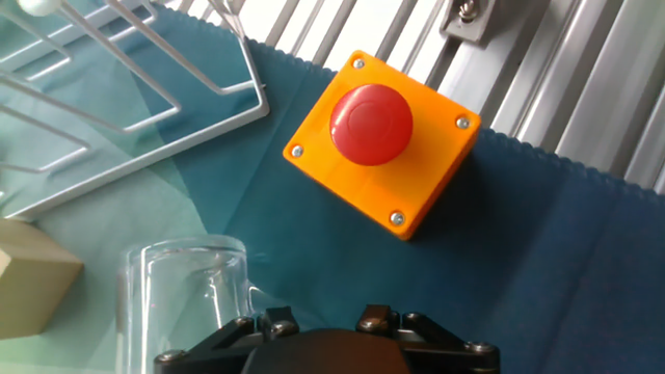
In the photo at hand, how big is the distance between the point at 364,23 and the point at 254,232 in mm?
162

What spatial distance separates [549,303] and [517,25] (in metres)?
0.17

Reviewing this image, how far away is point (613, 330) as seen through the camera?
0.25 meters

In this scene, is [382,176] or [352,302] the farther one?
[352,302]

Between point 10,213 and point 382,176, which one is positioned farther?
point 10,213

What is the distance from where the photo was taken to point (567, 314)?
26.0cm

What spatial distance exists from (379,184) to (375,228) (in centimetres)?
6.6

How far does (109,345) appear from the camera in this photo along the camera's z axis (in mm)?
315

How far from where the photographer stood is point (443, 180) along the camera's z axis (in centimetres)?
23.3

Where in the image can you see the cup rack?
(136, 78)

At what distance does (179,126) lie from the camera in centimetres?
33.7

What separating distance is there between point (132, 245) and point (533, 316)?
0.26 m

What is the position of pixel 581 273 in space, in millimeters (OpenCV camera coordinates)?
(137, 51, 263)

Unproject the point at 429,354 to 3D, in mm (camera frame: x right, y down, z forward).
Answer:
(27, 50, 137)

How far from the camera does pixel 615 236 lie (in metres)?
0.26

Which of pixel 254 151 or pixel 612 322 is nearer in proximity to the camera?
pixel 612 322

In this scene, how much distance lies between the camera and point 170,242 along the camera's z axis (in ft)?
1.05

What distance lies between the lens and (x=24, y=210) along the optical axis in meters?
0.34
